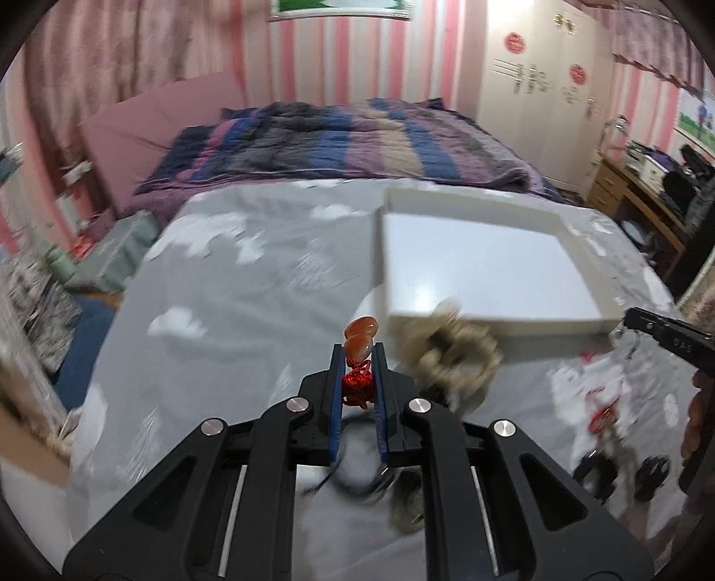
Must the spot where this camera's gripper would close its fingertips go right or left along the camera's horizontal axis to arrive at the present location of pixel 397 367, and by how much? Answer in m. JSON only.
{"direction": "right", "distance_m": 0.036}

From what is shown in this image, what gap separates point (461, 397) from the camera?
21.1 centimetres

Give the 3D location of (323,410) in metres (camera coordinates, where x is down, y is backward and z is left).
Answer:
(0.036, -0.074, 0.010)

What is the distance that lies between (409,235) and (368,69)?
267.2 centimetres

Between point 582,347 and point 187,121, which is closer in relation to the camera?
point 582,347

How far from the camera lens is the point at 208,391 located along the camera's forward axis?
202mm

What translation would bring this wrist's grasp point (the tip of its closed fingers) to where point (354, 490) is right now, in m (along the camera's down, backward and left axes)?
(0.112, -0.027, 0.002)

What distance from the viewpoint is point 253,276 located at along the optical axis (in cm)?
30.0

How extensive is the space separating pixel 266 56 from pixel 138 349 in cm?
295.5

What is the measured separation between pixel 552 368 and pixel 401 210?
302mm

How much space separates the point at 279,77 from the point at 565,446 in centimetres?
310.6

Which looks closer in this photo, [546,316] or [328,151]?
[546,316]

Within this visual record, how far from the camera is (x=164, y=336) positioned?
0.234m

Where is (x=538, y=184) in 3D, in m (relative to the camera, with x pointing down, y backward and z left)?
(-0.491, -1.066, -0.881)

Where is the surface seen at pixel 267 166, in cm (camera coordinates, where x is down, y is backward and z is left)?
(-51.2, -106.9, 38.4)

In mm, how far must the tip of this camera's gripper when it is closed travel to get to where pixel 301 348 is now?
123

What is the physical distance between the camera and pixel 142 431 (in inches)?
6.46

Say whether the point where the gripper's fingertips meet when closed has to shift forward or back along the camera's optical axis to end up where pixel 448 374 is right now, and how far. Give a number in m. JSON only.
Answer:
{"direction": "forward", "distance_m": 0.068}

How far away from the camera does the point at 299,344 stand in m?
0.243

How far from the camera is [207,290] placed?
282 millimetres

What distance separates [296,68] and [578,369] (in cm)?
299.9

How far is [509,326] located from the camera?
238mm

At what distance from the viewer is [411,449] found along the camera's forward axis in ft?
0.199

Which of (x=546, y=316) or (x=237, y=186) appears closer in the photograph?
(x=546, y=316)

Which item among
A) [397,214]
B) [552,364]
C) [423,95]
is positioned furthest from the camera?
[423,95]

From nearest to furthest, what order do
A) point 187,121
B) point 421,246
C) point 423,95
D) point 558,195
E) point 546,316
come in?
point 546,316 < point 421,246 < point 558,195 < point 187,121 < point 423,95

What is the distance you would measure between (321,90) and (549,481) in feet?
9.847
